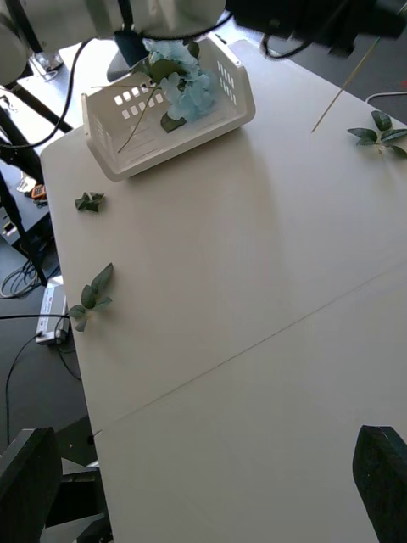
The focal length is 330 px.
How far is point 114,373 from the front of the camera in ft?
1.73

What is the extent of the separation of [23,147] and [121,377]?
2.589ft

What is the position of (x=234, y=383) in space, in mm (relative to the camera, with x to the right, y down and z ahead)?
(49, 154, 463)

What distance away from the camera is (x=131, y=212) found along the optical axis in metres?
0.72

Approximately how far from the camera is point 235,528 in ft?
1.23

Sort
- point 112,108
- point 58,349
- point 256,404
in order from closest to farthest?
1. point 256,404
2. point 112,108
3. point 58,349

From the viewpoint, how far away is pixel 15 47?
0.40 metres

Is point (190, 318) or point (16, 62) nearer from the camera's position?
point (16, 62)

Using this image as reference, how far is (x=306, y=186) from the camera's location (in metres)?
0.61

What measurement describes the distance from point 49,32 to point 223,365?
488 millimetres

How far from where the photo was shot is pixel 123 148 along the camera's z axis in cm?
85.6

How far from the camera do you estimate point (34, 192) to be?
6.610 ft

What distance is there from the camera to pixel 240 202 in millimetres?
643

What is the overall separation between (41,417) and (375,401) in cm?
145.2

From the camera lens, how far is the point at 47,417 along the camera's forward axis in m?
1.43

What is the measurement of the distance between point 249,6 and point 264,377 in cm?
45.6

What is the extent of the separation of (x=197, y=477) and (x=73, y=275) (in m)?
0.44

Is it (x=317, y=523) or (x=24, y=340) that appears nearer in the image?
(x=317, y=523)

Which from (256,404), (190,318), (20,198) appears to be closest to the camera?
(256,404)

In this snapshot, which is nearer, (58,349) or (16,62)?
(16,62)

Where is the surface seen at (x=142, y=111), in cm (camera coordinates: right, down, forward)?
(-15.4, -44.1, 90.8)

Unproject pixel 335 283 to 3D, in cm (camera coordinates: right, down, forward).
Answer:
(20.3, 1.7, 49.6)

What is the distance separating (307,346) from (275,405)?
0.09 m
